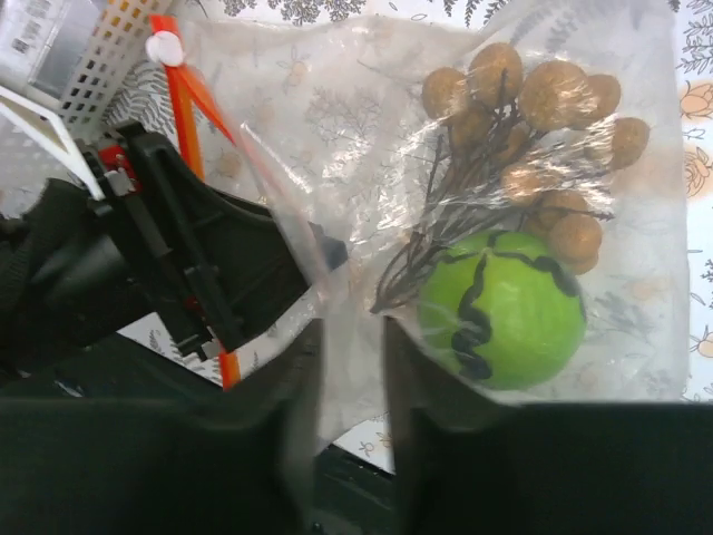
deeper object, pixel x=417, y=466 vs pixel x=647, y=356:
Pixel x=647, y=356
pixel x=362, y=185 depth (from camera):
0.28 meters
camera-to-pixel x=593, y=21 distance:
0.24 meters
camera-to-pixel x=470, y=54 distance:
0.26 meters
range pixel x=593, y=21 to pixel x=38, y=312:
0.31 meters
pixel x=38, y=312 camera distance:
0.17 meters
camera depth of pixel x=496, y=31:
0.26 meters
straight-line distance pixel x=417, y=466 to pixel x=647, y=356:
0.24 meters
